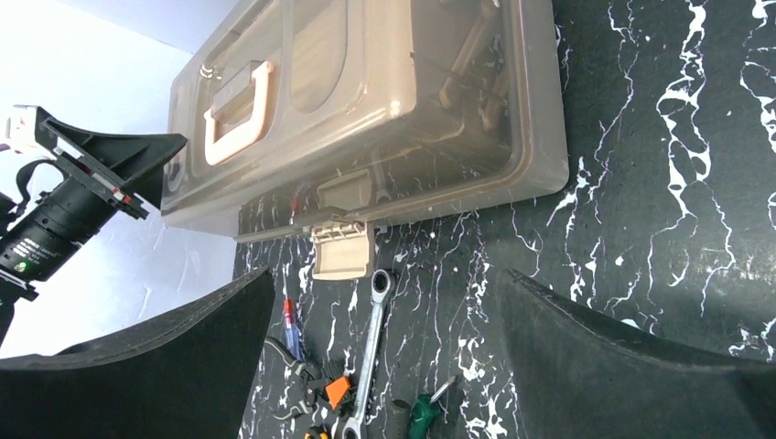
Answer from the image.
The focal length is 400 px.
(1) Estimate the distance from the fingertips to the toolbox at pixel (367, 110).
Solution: approximately 102 millimeters
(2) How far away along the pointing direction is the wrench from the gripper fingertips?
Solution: approximately 178 millimeters
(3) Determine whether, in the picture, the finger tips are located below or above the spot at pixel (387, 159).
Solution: below
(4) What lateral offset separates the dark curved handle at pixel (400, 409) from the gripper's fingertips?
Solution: 14 millimeters to the right
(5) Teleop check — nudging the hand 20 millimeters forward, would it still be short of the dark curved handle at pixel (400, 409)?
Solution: yes
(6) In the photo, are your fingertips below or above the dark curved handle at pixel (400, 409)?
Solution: above
